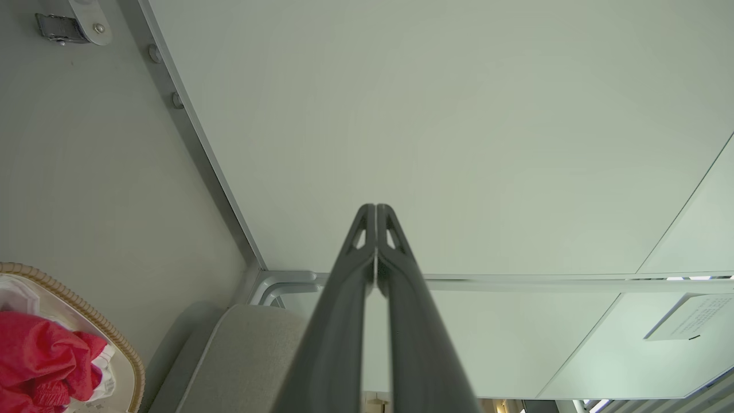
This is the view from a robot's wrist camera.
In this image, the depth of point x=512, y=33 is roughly 45.6cm.
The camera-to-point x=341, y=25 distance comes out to 47.8cm.
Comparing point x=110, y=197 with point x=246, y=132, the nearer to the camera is point x=110, y=197.
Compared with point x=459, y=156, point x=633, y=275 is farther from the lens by 14.4cm.
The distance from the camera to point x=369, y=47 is 49.6cm.
